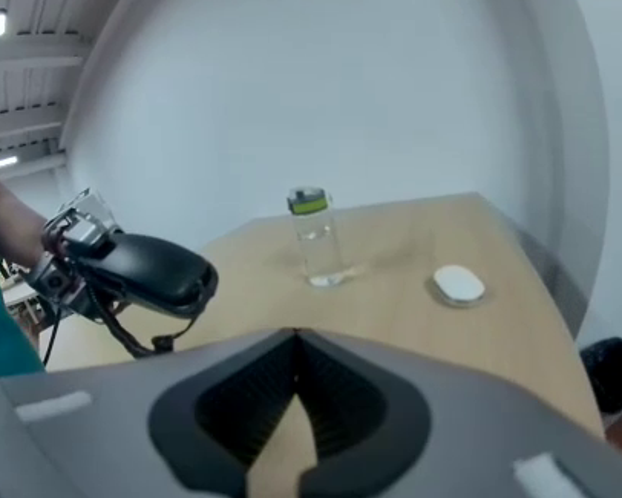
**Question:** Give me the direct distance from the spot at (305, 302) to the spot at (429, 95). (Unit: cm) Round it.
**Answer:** 70 cm

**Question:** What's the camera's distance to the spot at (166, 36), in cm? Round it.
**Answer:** 82 cm

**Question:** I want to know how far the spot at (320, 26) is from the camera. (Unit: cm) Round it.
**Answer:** 59 cm

